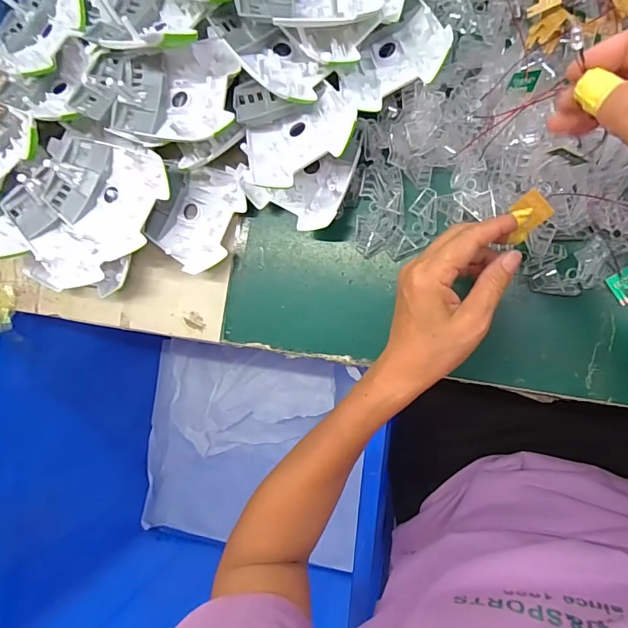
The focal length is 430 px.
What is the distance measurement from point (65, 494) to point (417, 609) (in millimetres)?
608

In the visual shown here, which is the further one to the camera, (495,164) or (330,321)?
(330,321)

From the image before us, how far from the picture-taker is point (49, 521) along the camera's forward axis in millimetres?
675

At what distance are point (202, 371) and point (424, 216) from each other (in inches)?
23.90

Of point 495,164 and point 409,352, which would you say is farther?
point 495,164

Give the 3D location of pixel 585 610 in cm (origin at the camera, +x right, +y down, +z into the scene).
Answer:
(16.6, 17.9, 24.8)

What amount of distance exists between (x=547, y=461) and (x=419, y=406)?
0.195 meters

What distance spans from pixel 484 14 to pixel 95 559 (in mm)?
928

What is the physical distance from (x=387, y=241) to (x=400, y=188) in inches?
1.86

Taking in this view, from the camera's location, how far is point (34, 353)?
0.593 metres

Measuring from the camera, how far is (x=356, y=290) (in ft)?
1.268

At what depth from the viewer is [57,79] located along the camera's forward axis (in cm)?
44.2

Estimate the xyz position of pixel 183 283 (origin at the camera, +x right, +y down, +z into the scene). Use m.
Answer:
(-0.126, -0.031, 0.436)

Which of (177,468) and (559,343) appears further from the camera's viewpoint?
(177,468)

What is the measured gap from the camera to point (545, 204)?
296mm

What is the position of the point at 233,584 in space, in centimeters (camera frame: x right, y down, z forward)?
(-5.9, 20.7, 34.5)

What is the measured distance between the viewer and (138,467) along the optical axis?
2.744ft

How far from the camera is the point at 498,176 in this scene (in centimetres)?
32.5

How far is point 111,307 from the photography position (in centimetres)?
45.5

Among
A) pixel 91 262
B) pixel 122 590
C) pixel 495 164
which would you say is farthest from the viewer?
pixel 122 590

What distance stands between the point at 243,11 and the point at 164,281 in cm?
25.0

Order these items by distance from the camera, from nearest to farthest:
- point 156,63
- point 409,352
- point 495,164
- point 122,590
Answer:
1. point 409,352
2. point 495,164
3. point 156,63
4. point 122,590

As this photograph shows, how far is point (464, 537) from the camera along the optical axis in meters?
0.341
